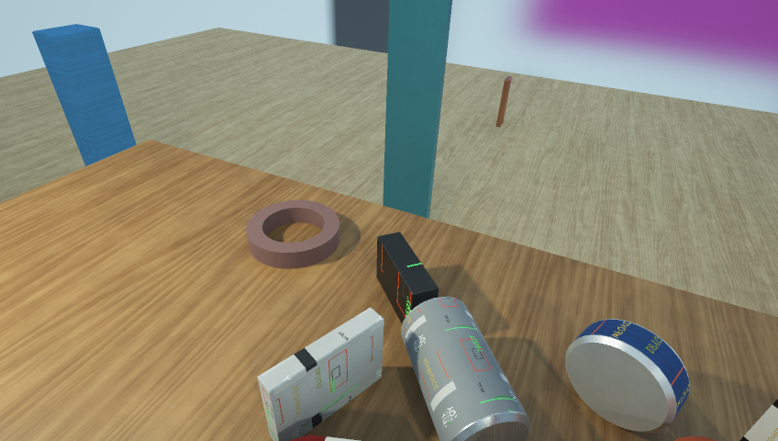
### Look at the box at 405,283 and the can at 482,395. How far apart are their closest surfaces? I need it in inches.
0.5

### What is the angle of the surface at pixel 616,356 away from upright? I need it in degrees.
0

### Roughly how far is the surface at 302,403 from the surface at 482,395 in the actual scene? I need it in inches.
5.2

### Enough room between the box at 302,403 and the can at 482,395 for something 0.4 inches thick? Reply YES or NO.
YES

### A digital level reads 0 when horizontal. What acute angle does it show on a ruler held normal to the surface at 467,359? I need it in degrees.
88

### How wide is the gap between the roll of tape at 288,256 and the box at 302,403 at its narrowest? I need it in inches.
6.2

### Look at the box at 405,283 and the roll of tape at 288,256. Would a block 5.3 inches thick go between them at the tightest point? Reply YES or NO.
NO

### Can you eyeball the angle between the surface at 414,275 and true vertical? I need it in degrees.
90

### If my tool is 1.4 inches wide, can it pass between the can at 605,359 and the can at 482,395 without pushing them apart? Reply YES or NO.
YES

